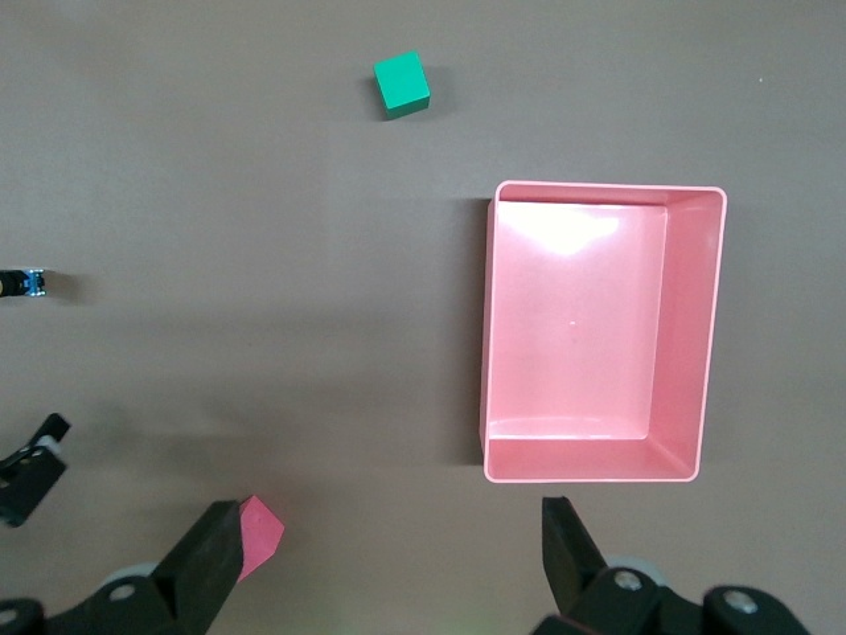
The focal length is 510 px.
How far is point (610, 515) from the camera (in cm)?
67.4
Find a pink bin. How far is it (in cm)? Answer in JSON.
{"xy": [602, 465], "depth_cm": 59.3}
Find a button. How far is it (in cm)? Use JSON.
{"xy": [25, 283], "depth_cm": 56.9}
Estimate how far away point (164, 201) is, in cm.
59.6
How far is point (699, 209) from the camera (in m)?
0.57
